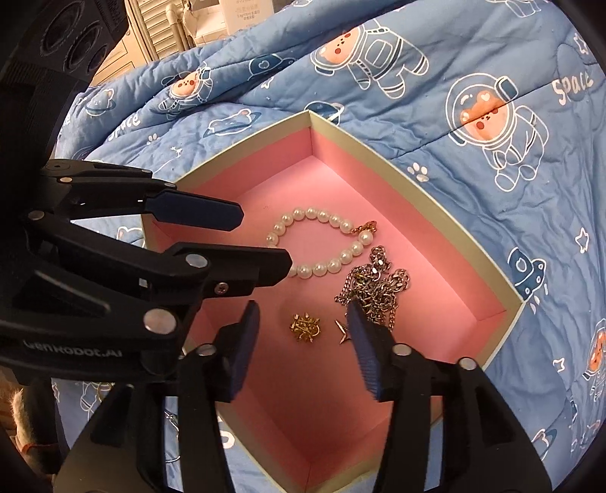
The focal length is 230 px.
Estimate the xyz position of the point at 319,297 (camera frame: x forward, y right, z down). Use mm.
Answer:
(144, 11, 34)

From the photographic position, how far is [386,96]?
0.172m

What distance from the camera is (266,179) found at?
0.633 feet

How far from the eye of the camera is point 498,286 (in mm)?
93

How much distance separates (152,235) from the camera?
0.422ft

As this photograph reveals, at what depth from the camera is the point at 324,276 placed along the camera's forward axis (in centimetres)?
15.0

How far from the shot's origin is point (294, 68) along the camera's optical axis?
19.7cm

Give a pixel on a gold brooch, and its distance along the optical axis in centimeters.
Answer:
(306, 327), 13.5 centimeters

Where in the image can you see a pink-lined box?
(447,212)

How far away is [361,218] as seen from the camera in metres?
0.166

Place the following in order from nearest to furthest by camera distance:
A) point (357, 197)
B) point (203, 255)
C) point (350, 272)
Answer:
point (203, 255) → point (350, 272) → point (357, 197)

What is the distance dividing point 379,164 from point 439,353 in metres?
0.126

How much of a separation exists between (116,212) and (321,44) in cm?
26.9

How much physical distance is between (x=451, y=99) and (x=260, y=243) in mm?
200

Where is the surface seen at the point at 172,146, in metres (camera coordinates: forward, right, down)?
(0.225, -0.152, -0.115)

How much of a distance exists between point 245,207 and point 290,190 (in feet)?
0.128

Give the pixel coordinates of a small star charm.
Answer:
[342,329]

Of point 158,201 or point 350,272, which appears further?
point 350,272

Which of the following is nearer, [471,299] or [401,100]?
[471,299]

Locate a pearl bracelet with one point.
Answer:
(322, 267)

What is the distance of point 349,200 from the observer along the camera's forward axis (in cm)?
17.5
